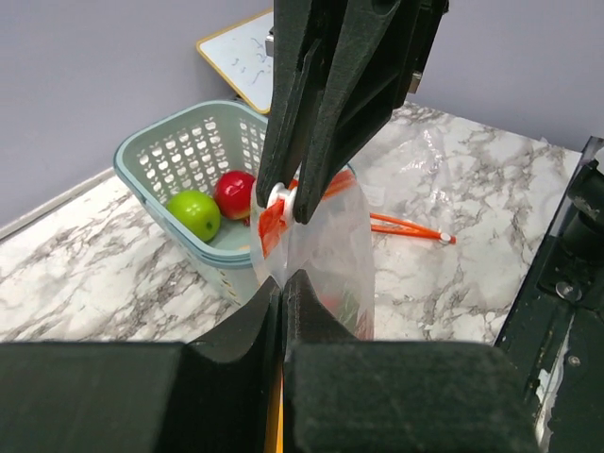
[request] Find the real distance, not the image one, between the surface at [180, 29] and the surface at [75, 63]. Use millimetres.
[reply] 221 millimetres
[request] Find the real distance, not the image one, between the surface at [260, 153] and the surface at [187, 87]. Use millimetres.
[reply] 362 millimetres
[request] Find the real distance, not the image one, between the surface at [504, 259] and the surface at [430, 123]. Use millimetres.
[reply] 362 millimetres
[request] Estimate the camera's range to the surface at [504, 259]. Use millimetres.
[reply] 528 millimetres
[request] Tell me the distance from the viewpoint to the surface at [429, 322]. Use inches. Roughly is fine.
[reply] 18 inches
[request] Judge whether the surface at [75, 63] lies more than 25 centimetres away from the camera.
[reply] yep
